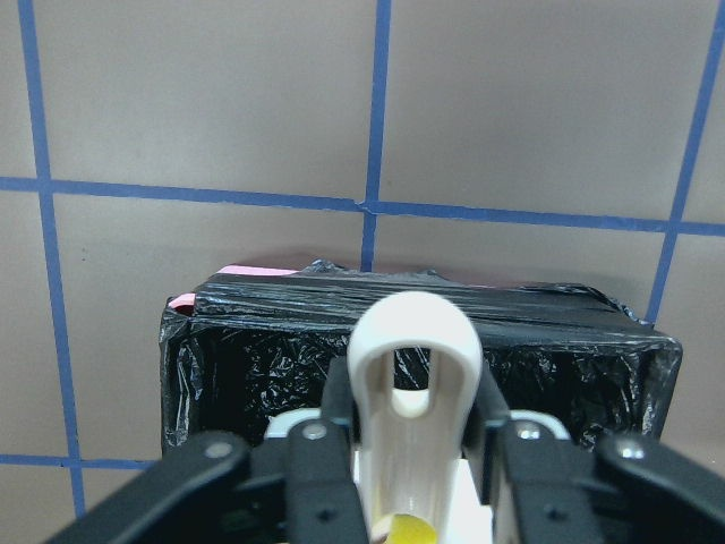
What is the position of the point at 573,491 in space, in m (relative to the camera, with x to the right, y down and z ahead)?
(0.034, 0.036, 0.086)

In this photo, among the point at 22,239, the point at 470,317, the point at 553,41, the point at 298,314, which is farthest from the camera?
the point at 22,239

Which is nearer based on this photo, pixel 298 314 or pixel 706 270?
pixel 298 314

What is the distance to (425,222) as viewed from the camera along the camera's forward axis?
0.42 meters

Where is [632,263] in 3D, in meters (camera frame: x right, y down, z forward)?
(0.220, -0.006, 0.435)

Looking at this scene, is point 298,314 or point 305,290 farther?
point 305,290

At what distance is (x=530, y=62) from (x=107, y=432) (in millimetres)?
466

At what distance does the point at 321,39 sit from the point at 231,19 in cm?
6.3

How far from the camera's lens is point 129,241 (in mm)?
415

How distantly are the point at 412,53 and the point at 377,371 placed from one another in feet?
0.99

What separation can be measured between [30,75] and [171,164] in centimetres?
11.5

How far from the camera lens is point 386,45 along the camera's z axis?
1.231ft

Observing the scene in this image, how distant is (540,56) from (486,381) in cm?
32.3

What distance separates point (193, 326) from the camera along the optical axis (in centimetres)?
32.0

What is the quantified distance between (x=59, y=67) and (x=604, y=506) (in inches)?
16.73

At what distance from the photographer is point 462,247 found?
427 millimetres

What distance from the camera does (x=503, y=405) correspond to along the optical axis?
0.410 feet

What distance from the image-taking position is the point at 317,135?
1.288 ft

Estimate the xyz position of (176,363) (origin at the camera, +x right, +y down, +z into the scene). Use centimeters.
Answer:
(-12.0, 5.8, 32.8)

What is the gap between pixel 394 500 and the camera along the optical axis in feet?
0.53

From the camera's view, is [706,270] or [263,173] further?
[706,270]

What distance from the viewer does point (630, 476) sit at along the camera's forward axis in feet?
0.32

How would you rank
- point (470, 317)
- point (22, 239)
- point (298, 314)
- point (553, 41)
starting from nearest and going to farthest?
point (298, 314) → point (470, 317) → point (553, 41) → point (22, 239)
